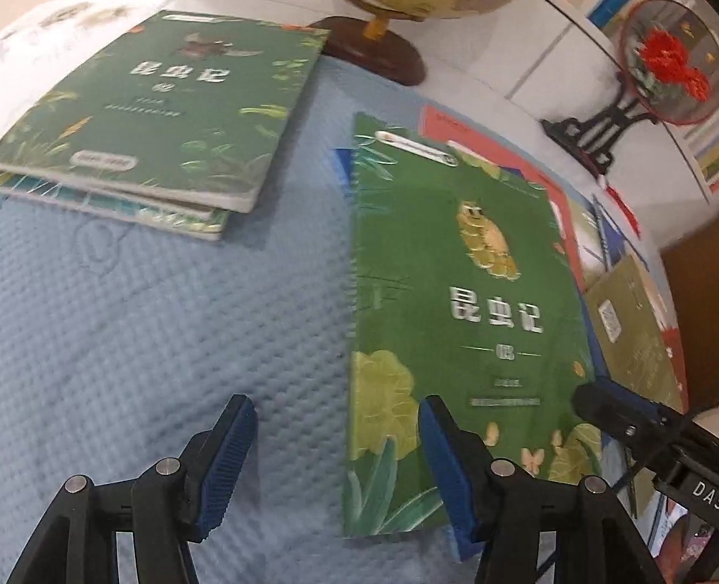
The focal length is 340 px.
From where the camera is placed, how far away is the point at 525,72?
34.3 centimetres

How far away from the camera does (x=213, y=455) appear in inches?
2.82

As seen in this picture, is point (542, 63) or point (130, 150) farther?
point (542, 63)

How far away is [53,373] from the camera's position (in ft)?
0.297

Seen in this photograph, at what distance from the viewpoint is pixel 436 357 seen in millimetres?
144

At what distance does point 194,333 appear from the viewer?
0.400 ft

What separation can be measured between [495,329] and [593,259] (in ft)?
0.638

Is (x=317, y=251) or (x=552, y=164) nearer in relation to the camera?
(x=317, y=251)

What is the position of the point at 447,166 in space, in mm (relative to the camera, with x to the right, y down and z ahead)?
(58, -82, 204)

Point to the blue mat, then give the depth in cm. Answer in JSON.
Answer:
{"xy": [120, 333], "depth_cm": 11.0}

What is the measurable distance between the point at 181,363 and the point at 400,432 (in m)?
0.091

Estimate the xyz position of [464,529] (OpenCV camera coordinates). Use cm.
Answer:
(2.5, 5.3, 5.9)

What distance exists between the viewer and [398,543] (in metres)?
0.117

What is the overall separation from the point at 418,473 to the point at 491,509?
0.222 feet

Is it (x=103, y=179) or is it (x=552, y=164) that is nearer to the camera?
(x=103, y=179)

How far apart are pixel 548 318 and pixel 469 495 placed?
153mm

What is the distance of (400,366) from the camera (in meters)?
0.136

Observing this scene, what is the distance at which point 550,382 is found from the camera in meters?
0.164
